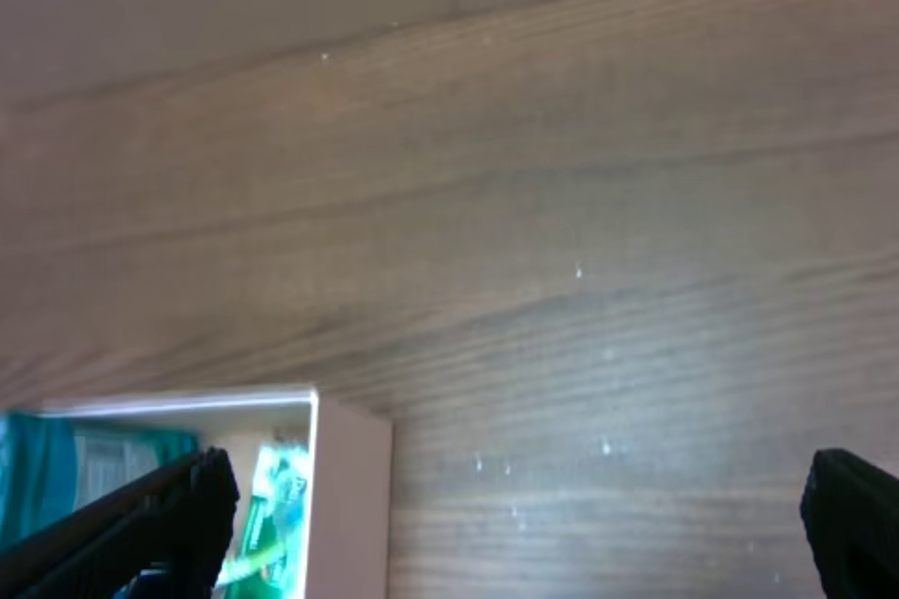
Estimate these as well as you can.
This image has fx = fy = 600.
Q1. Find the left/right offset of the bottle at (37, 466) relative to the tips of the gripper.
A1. Left by 22.1 centimeters.

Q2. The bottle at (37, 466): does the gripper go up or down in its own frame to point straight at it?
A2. Down.

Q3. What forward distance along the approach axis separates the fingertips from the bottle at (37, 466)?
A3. Roughly 13.9 centimeters.

